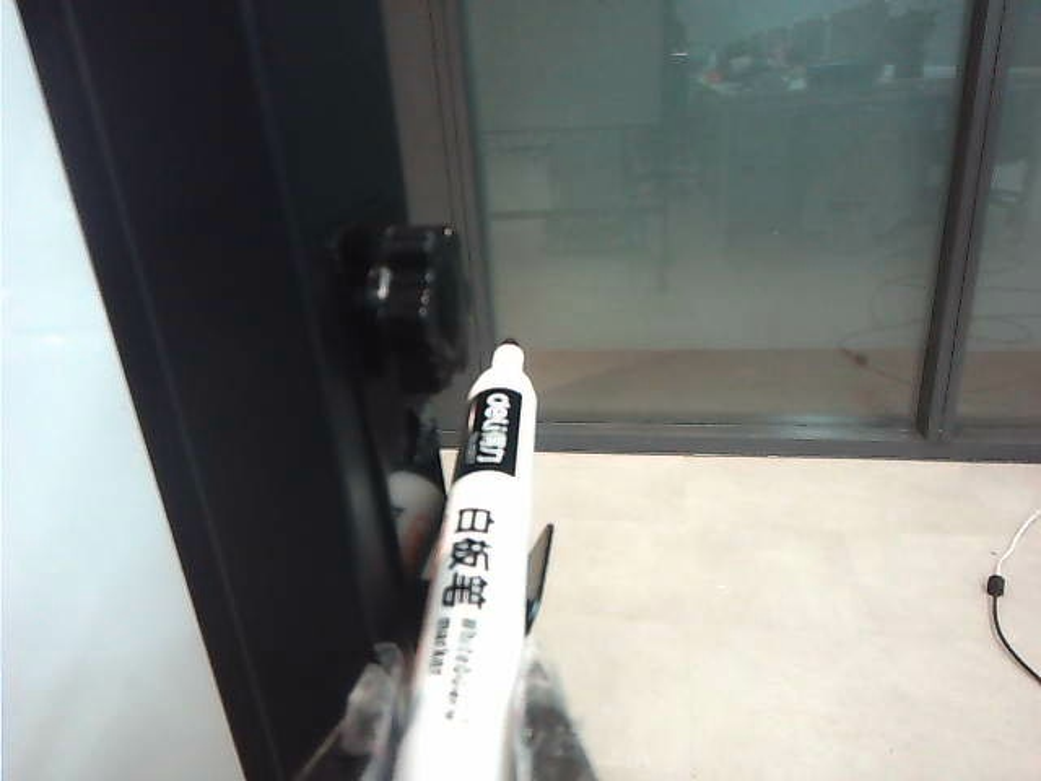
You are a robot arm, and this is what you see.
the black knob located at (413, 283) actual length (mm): 24
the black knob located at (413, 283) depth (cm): 9.9
